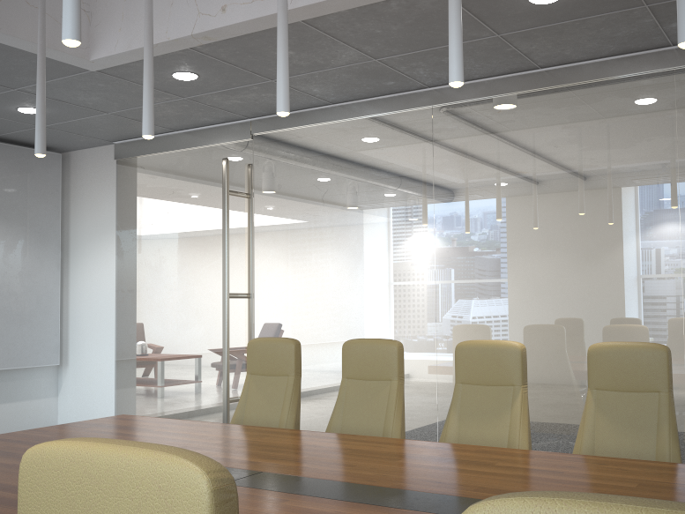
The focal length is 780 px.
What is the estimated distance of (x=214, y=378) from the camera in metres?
8.02

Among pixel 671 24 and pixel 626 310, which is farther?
pixel 626 310

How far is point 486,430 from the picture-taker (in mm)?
4449

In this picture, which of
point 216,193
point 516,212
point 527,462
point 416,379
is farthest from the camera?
point 216,193

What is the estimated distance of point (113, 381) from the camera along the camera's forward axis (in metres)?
8.87

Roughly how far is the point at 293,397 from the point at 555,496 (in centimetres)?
449

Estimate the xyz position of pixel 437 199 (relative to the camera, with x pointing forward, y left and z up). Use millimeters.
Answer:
(6741, -824, 495)

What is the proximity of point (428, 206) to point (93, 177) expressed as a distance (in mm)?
4424

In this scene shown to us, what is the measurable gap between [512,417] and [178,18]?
3498 mm

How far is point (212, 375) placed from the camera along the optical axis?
8043 millimetres

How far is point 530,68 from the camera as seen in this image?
20.5 ft

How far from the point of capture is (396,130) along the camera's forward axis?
6997 millimetres

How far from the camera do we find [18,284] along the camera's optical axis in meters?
8.76

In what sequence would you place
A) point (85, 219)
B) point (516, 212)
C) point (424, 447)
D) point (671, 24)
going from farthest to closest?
point (85, 219), point (516, 212), point (671, 24), point (424, 447)

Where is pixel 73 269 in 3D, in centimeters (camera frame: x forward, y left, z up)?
(933, 317, -15)

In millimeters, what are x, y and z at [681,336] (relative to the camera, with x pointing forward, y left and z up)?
(5613, -2471, -578)

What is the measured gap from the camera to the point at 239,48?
5.75m

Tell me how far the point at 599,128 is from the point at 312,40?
2316mm

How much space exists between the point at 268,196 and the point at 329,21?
2.80 metres

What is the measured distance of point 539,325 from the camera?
619 cm

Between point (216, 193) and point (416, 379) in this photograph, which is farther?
point (216, 193)

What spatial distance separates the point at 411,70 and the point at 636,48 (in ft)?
5.61
